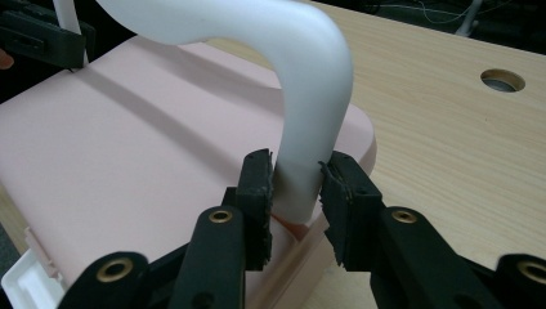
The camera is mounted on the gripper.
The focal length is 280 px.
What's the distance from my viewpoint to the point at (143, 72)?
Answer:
Roughly 20.2 cm.
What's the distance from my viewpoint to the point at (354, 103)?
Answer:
Roughly 36.5 cm.
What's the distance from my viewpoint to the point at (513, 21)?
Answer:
Roughly 149.3 cm.
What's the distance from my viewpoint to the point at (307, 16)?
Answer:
Roughly 7.2 cm.
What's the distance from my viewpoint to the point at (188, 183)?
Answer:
Roughly 13.4 cm.
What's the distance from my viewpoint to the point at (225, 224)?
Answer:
Roughly 6.3 cm.
